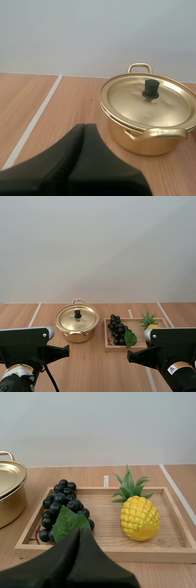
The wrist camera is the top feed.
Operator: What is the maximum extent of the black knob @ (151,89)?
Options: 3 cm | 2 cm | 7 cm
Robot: 3 cm
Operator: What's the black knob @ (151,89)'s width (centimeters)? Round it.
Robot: 2 cm
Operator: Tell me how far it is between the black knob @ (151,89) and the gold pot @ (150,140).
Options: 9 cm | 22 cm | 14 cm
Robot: 9 cm
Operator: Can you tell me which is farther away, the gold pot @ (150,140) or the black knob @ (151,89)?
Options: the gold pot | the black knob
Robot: the black knob
